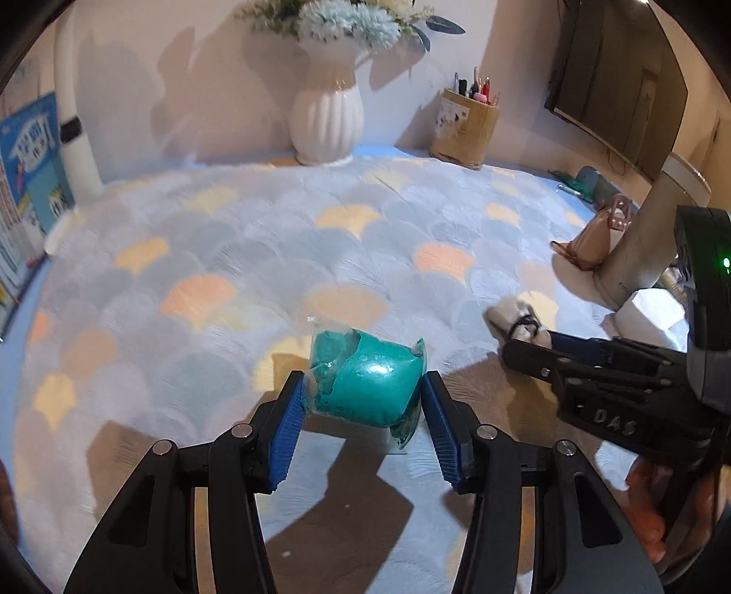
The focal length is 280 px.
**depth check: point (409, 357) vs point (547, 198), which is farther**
point (547, 198)

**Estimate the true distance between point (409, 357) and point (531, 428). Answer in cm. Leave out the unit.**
10

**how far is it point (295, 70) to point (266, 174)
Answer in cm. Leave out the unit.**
16

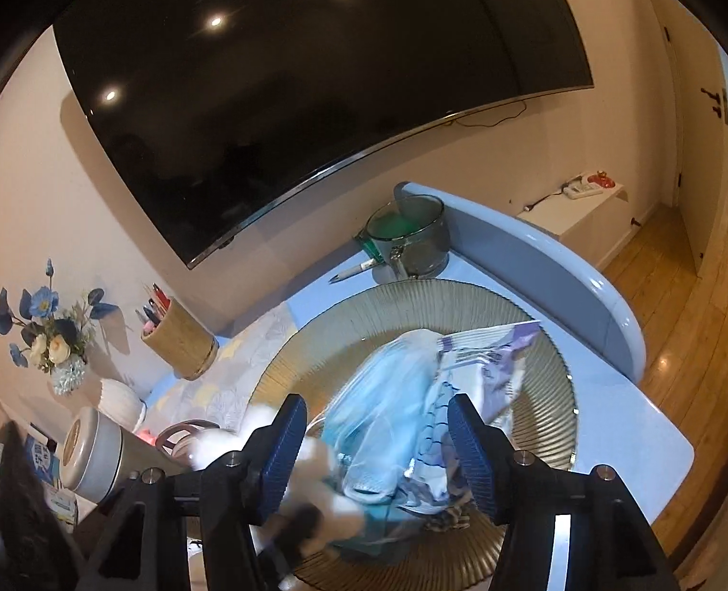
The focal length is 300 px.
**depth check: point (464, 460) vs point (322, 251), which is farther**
point (322, 251)

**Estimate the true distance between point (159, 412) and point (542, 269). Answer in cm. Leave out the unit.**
61

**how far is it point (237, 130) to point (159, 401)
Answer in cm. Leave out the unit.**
48

